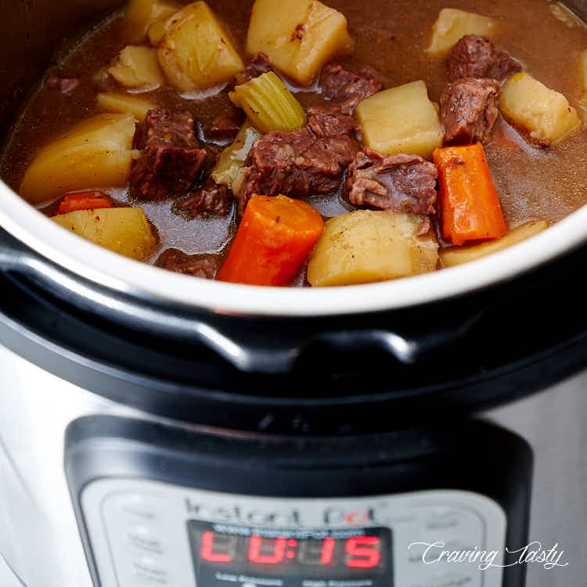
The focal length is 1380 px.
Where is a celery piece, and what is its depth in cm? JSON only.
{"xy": [269, 104], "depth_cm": 50.5}
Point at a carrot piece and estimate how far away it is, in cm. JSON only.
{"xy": [271, 242], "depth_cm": 44.9}
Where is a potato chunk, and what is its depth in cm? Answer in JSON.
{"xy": [370, 249], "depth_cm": 44.6}
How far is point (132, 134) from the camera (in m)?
0.501
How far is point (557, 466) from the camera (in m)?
0.380
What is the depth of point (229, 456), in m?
0.354
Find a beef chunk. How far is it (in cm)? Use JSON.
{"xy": [300, 158], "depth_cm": 47.5}
